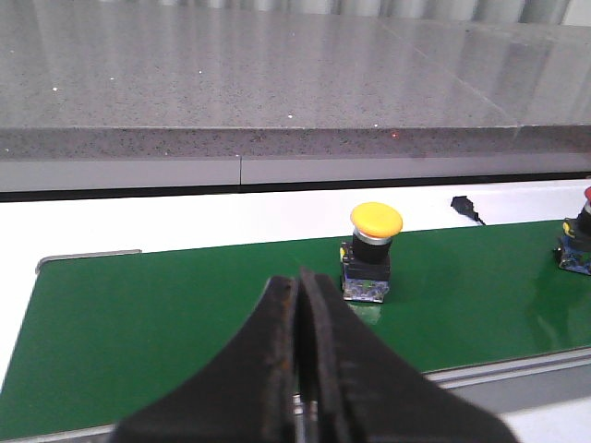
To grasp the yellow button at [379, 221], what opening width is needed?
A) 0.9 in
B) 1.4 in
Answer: B) 1.4 in
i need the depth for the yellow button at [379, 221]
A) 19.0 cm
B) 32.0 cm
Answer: B) 32.0 cm
